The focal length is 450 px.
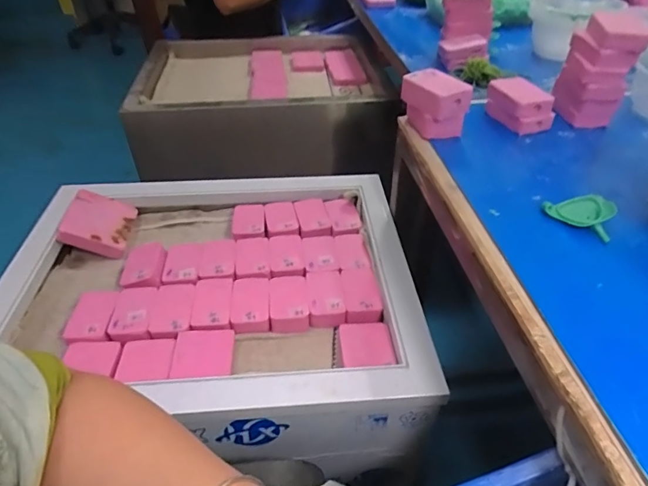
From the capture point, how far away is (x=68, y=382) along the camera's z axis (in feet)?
0.952

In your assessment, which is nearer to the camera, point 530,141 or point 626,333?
point 626,333

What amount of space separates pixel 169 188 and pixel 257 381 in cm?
38.3

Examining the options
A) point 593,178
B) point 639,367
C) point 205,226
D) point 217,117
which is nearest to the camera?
point 639,367

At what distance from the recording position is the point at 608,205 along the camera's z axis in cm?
38.1

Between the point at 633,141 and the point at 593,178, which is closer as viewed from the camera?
the point at 593,178

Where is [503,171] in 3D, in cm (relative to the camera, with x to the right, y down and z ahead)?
(18.3, -7.3, 45.9)

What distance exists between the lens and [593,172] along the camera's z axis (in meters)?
0.466

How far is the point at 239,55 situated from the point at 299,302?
0.778 metres

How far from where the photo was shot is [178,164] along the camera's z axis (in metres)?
0.907

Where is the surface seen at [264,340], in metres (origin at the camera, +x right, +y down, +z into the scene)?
(-0.071, 0.116, 0.538)

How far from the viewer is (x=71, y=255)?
2.086 feet

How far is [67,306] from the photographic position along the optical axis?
1.859 ft

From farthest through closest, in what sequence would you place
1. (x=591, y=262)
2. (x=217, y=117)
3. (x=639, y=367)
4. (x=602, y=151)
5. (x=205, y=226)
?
(x=217, y=117) > (x=205, y=226) > (x=602, y=151) > (x=591, y=262) > (x=639, y=367)

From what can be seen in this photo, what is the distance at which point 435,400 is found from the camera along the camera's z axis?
1.450 feet

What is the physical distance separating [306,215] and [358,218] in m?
0.079

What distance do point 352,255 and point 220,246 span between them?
182 mm

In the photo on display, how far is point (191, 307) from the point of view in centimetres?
54.1

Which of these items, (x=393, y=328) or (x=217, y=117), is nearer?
(x=393, y=328)

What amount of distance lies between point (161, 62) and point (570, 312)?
3.084ft

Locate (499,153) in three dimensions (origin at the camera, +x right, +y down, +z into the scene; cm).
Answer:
(19.1, -9.7, 49.0)

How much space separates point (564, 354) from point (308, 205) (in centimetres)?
46.3

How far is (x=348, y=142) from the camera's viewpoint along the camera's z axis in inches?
35.27
